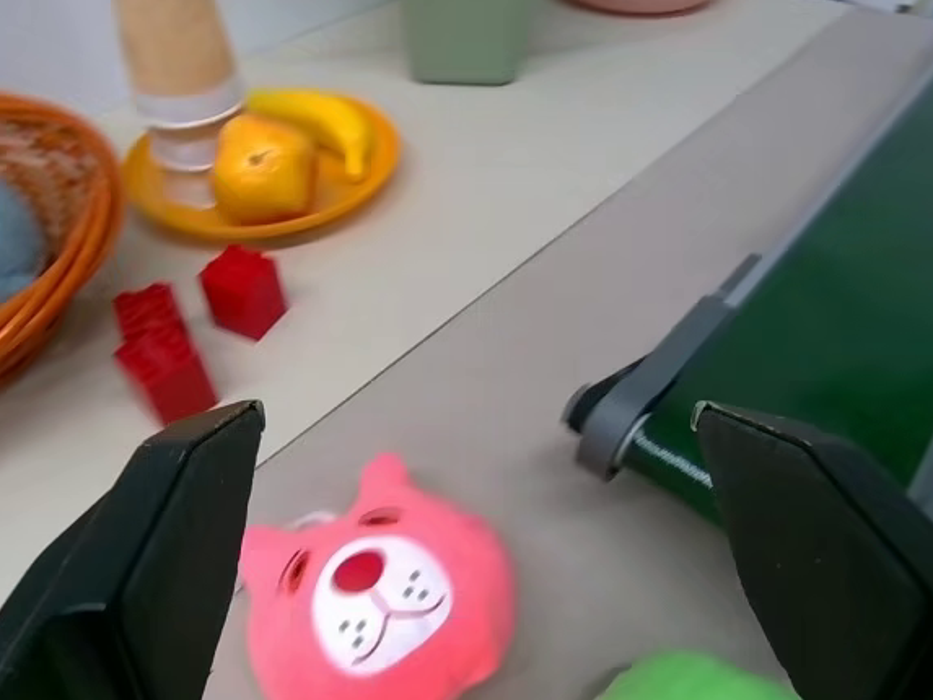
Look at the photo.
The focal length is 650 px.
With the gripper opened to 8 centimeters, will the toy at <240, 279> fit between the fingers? yes
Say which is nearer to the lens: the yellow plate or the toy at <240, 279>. toy
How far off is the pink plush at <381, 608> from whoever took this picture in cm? 19.8
